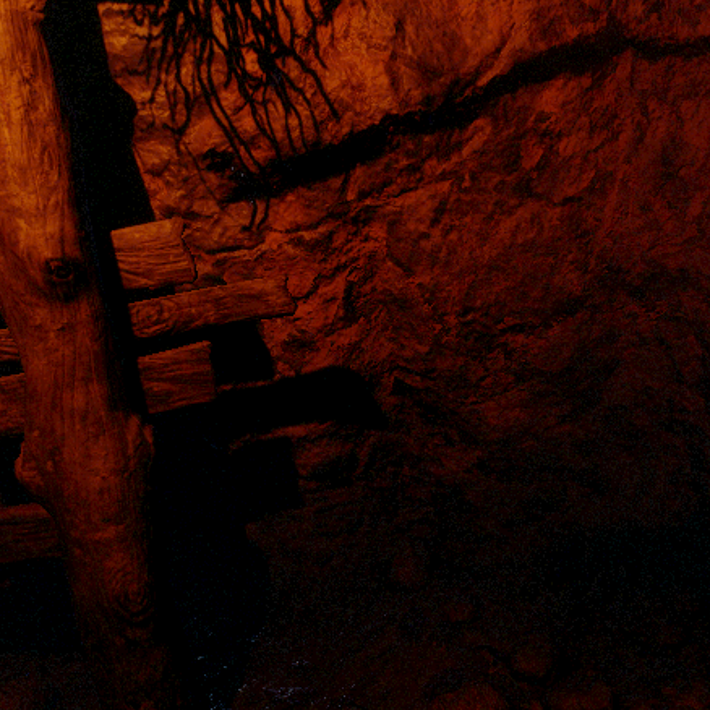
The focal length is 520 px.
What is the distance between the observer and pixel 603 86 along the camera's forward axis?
7.12ft

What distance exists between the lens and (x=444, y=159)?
2.28 metres

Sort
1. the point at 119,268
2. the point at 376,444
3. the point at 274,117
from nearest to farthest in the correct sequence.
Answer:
the point at 119,268
the point at 274,117
the point at 376,444

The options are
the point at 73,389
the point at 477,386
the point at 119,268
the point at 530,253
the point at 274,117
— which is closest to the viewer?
the point at 73,389

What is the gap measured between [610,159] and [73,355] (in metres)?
2.37

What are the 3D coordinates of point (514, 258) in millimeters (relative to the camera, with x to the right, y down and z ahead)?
(771, -473, 2430)

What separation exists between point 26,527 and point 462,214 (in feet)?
7.48

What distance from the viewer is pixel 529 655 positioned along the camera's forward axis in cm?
221

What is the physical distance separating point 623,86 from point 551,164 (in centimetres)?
48

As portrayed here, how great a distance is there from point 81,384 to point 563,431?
87.8 inches

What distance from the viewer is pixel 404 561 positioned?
2.85 meters

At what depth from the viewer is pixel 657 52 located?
2.21m

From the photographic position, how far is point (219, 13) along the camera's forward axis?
2.17 metres

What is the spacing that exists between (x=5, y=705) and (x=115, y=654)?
3.18ft

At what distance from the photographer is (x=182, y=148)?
231cm

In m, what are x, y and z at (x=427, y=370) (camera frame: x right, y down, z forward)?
(0.38, 0.07, 2.71)

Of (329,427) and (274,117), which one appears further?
(329,427)

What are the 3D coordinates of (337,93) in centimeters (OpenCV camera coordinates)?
(-7, -114, 216)

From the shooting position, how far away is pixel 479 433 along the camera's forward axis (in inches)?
108

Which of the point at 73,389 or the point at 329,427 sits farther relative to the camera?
the point at 329,427

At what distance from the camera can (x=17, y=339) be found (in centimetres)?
190

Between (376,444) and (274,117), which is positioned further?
(376,444)

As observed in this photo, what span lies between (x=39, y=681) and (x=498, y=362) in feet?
8.65
